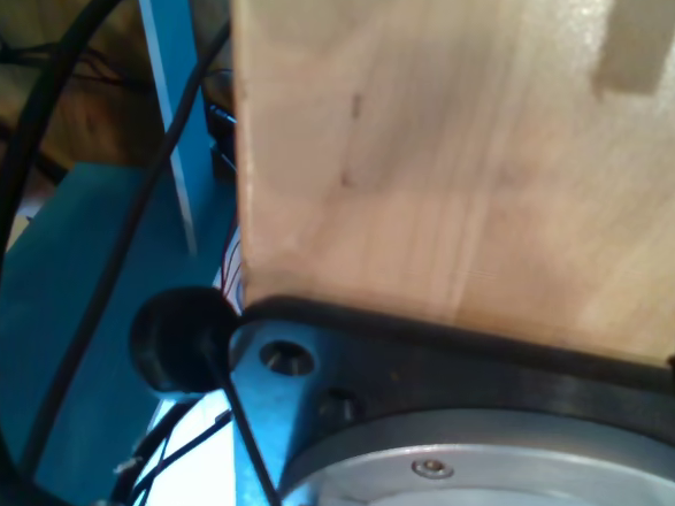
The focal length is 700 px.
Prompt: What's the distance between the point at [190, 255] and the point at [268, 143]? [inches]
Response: 46.5 in

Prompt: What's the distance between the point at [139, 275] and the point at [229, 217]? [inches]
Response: 7.5 in

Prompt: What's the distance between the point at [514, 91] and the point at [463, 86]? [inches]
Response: 0.3 in

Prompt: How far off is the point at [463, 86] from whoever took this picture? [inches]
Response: 4.0 in

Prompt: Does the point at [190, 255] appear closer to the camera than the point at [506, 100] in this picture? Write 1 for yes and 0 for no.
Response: 0

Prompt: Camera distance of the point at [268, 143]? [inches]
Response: 4.5 in

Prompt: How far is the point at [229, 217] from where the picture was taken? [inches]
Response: 51.5 in

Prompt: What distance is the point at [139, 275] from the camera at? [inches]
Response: 49.1 in

